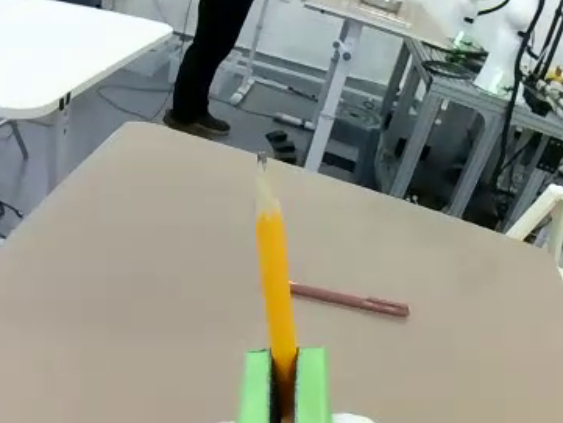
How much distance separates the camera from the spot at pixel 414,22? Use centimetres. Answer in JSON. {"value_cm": 225}
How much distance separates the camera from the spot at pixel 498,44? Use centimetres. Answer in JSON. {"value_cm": 205}
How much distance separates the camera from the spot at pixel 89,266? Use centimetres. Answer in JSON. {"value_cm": 46}
